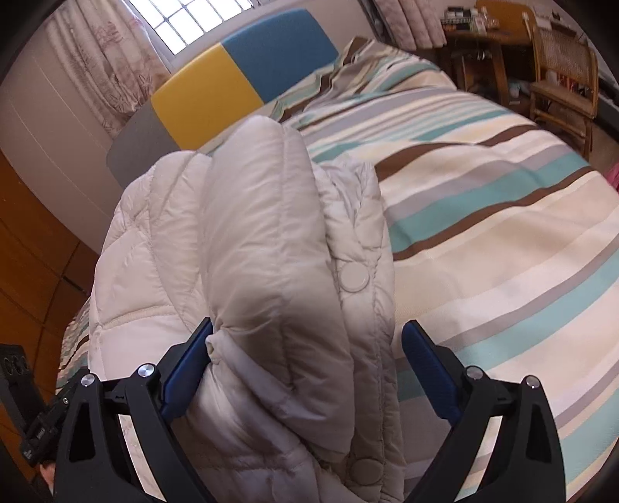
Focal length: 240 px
Give the depth of the striped bedspread at x=503, y=240 relative to the camera.
A. 72.9 centimeters
B. 40.3 centimeters
C. 12.3 centimeters
D. 22.3 centimeters
Answer: C
Give the depth of the spot at x=445, y=252 relative to the camera.
A. 14.2 centimeters
B. 7.2 centimeters
Answer: A
Give the depth of the spot at x=259, y=387 relative to the camera.
A. 23.5 centimeters
B. 7.5 centimeters
C. 13.3 centimeters
Answer: B
Give the depth of the spot at x=233, y=112 relative to the camera.
A. 43.3 centimeters
B. 76.5 centimeters
Answer: B
Give the depth of the spot at x=452, y=221 relative to the camera.
A. 5.4 centimeters
B. 24.9 centimeters
C. 15.0 centimeters
D. 9.0 centimeters
Answer: C
Give the depth of the spot at x=323, y=387 relative to the camera.
A. 7.5 centimeters
B. 12.3 centimeters
Answer: A
When you look at this photo, can you tell me which of the two, the spot at x=363, y=353 or the spot at x=184, y=395, is positioned farther away from the camera that took it?
A. the spot at x=184, y=395
B. the spot at x=363, y=353
Answer: B
Could you work out the distance between the spot at x=363, y=353 and the striped bedspread at x=503, y=240?
A. 6.8 centimeters
B. 41.8 centimeters
C. 12.4 centimeters
D. 22.8 centimeters
Answer: C
